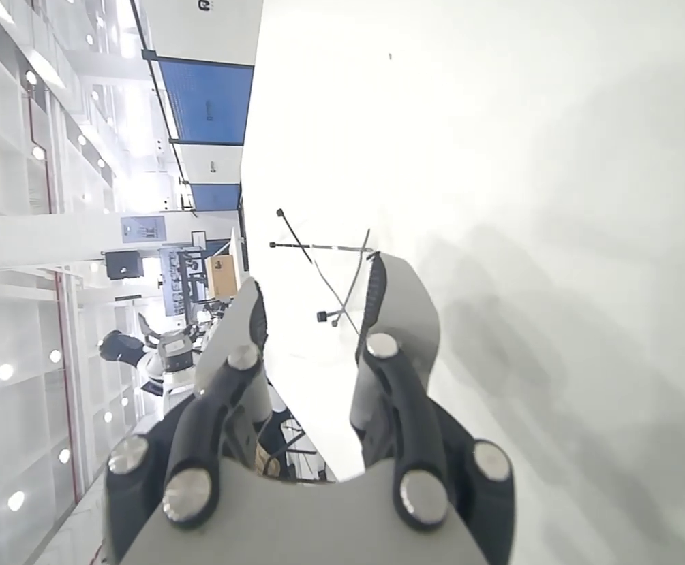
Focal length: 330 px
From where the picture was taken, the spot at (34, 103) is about 444.8 centimeters away.
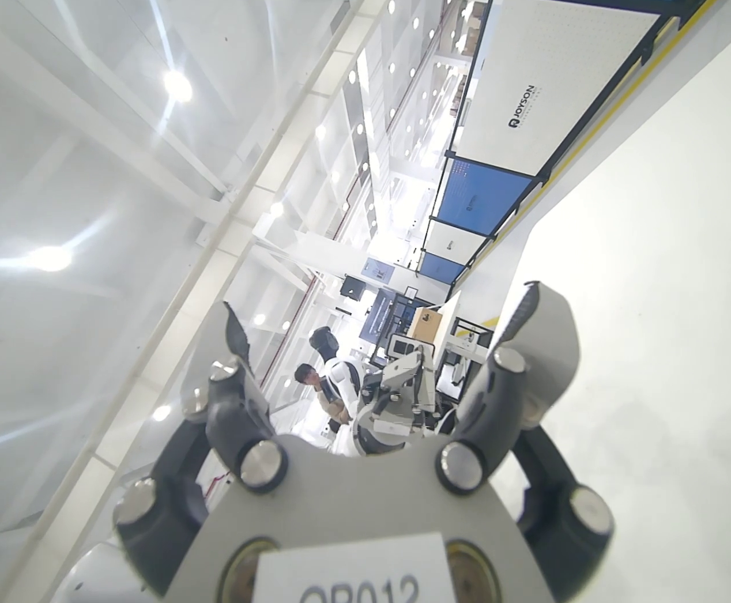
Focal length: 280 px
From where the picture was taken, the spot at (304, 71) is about 418.5 centimeters away.
